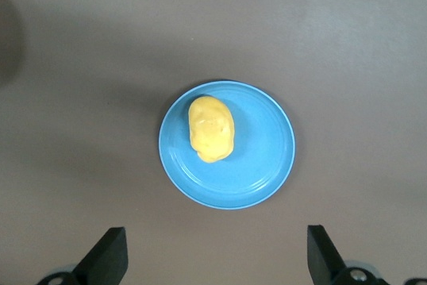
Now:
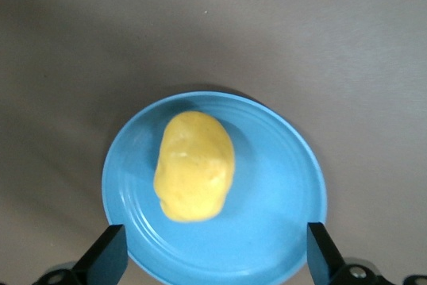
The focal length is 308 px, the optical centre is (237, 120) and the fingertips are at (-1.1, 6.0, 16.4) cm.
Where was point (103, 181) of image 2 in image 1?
[160, 153]
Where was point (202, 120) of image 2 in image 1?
[208, 99]
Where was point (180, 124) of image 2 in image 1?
[196, 105]
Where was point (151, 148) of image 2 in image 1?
[183, 127]
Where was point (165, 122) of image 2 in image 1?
[187, 108]
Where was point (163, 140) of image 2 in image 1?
[189, 117]
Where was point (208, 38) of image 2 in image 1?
[199, 53]
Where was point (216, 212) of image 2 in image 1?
[230, 151]
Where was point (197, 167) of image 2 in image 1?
[212, 125]
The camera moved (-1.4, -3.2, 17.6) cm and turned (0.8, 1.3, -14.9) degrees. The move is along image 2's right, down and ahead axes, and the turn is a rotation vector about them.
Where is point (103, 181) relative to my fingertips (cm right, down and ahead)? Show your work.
Same point in image 1: (160, 153)
Lens distortion: small
Corrected for the turn = (160, 153) rotated by (-0.8, -1.3, 14.9) degrees = (146, 136)
Parallax in y = 136 - 181 = -45 px
Pixels from centre = 136 - 120 = 16 px
Depth = (focal length * move down - pixels from centre * move ahead) / parallax = (308 * (-3.2) - 16 * 17.6) / (-45) = (-985.6 - 281.6) / (-45) = -1267.2 / (-45) = 28.2 cm
Right of the camera = (x - centre x) * depth / focal length = (103 - 237) * 28.2 / 308 = -12.3 cm
Down from the camera = (y - centre y) * depth / focal length = (181 - 120) * 28.2 / 308 = 5.6 cm
From the fingertips = (right, down, depth) - fingertips = (-12.3, 5.6, 28.2) - (-1.1, 6.0, 16.4) = (-11.2, -0.4, 11.8) cm
Between the fingers? no
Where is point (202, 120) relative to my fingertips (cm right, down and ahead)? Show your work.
Same point in image 1: (208, 99)
Lens distortion: small
Corrected for the turn = (208, 99) rotated by (-0.8, -1.3, 14.9) degrees = (207, 96)
Parallax in y = 96 - 120 = -24 px
Pixels from centre = 96 - 120 = -24 px
Depth = (focal length * move down - pixels from centre * move ahead) / parallax = (308 * (-3.2) - (-24) * 17.6) / (-24) = (-985.6 - (-422.4)) / (-24) = -563.2 / (-24) = 23.5 cm
Right of the camera = (x - centre x) * depth / focal length = (202 - 237) * 23.5 / 308 = -2.7 cm
Down from the camera = (y - centre y) * depth / focal length = (120 - 120) * 23.5 / 308 = 0.0 cm
From the fingertips = (right, down, depth) - fingertips = (-2.7, 0.0, 23.5) - (-1.1, 6.0, 16.4) = (-1.6, -6.0, 7.1) cm
Between the fingers? no
